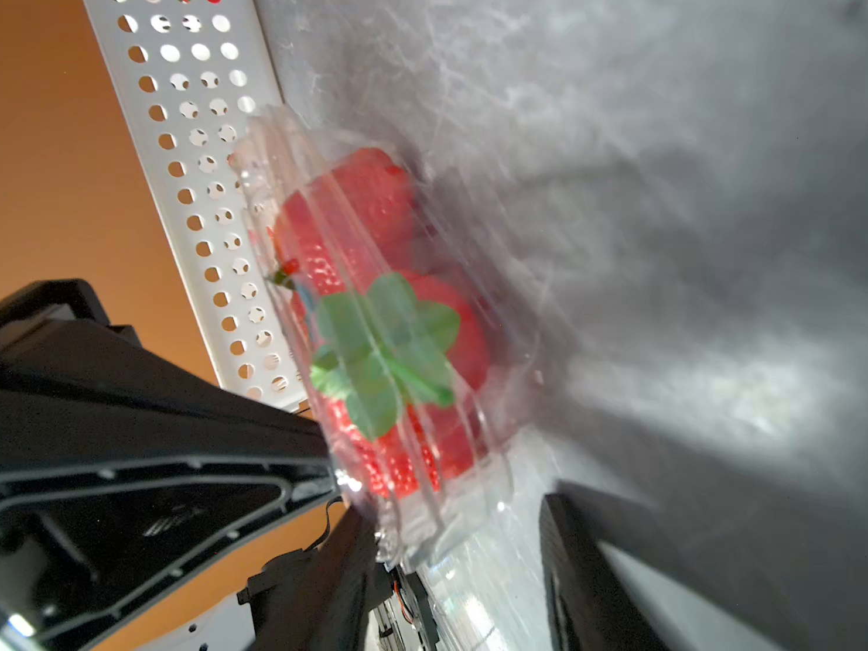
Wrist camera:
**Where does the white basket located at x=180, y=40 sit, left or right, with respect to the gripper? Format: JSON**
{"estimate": "left"}

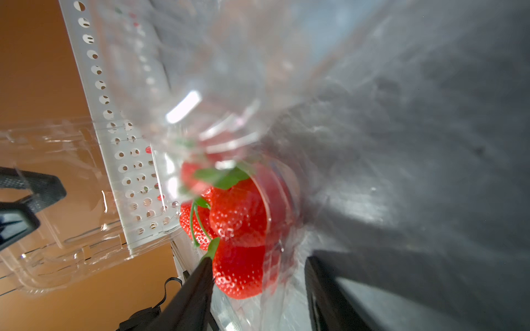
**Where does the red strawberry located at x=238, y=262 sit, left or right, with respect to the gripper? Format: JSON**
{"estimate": "left"}

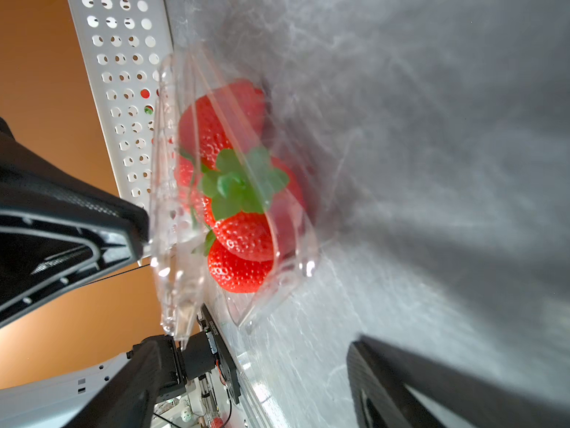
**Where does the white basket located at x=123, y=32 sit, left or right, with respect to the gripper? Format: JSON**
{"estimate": "left"}

